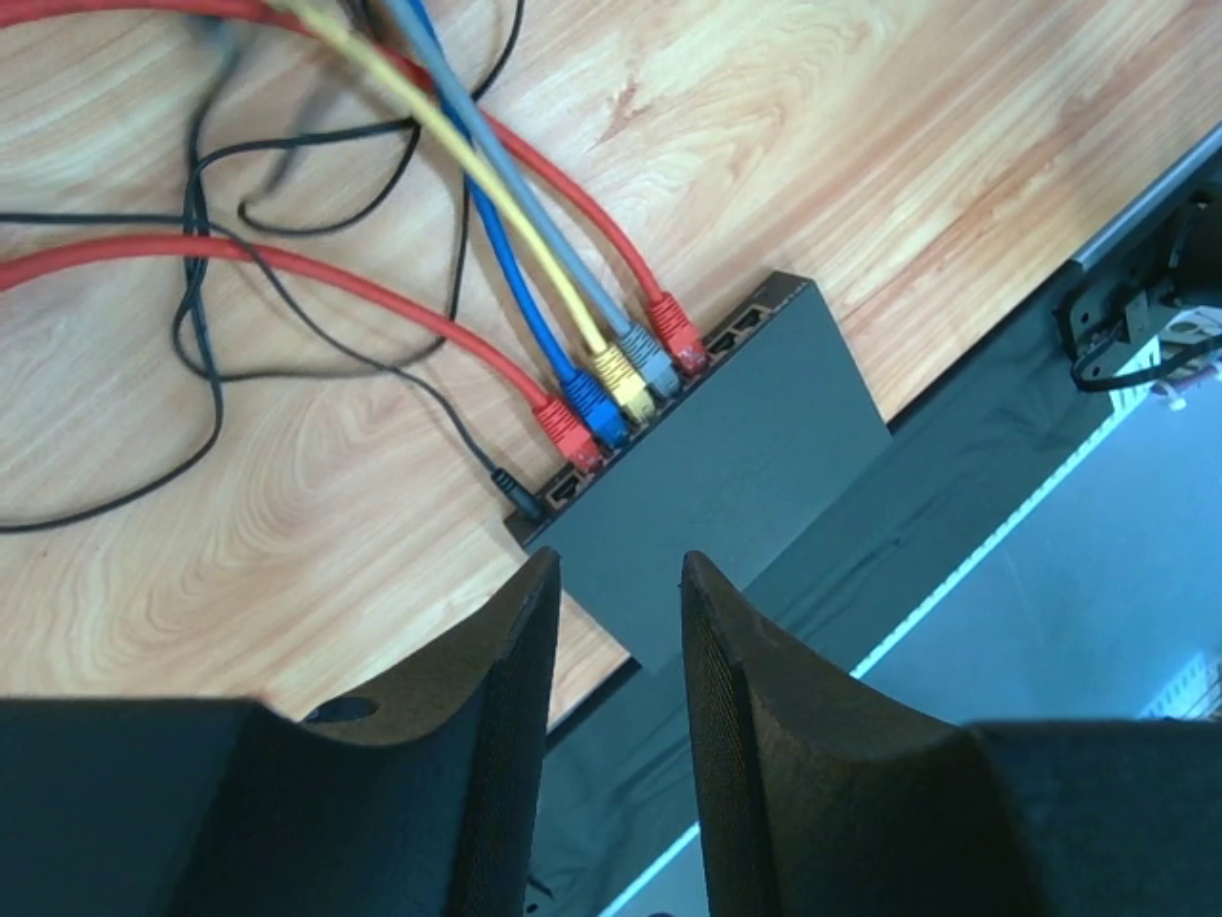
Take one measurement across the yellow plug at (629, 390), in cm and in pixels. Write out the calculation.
True size: about 3.3 cm
Edge pixels: (602, 352), (649, 419)
Apparent size = sqrt((649 - 602)^2 + (419 - 352)^2) = 82 px
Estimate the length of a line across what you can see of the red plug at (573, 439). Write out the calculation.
True size: about 3.1 cm
Edge pixels: (544, 404), (595, 466)
Apparent size = sqrt((595 - 544)^2 + (466 - 404)^2) = 80 px
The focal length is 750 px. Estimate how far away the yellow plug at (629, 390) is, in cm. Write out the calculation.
Depth = focal length * true size / apparent size = 750 * 3.3 / 82 = 30.2 cm
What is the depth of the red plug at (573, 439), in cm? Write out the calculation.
Depth = focal length * true size / apparent size = 750 * 3.1 / 80 = 29.1 cm
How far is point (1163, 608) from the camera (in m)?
0.595
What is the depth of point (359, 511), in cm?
27.6
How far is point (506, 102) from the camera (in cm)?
24.8
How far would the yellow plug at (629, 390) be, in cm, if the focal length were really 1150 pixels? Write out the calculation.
Depth = focal length * true size / apparent size = 1150 * 3.3 / 82 = 46.3 cm
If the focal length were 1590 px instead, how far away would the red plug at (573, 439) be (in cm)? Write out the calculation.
Depth = focal length * true size / apparent size = 1590 * 3.1 / 80 = 61.6 cm
